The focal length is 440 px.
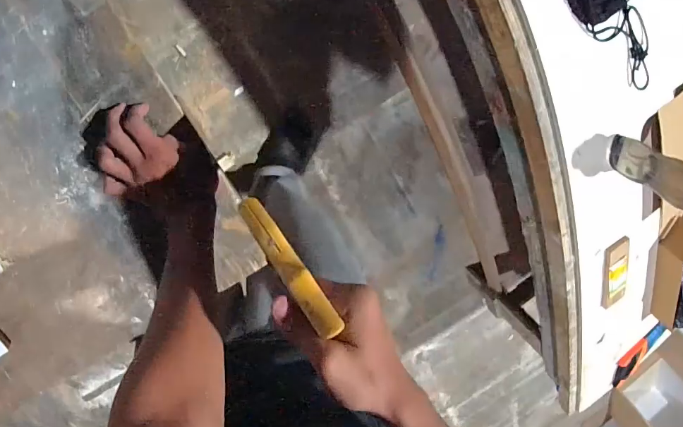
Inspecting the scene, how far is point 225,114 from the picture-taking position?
1.155 meters

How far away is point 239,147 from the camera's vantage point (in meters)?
1.196

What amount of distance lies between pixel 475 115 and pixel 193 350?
1368mm

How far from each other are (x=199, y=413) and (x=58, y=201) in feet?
1.083

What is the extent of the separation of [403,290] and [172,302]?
1.280m

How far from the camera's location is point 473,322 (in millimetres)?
1695

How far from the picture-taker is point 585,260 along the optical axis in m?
0.792

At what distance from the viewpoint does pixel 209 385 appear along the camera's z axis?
0.290 meters

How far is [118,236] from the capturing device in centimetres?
47.5

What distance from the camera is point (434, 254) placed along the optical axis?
5.004 feet

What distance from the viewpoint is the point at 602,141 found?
2.257 ft

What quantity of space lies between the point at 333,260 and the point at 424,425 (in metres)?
0.419

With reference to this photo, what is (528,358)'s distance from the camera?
6.281 ft

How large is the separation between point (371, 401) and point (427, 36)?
118.1cm

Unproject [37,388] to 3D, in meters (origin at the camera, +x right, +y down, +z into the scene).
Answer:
(-0.456, 0.257, 0.504)

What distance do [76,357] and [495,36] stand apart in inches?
30.95

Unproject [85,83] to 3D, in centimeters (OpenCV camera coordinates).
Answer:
(-27.0, -15.4, 40.5)

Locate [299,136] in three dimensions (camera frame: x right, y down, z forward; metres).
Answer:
(-0.117, -0.227, 1.270)
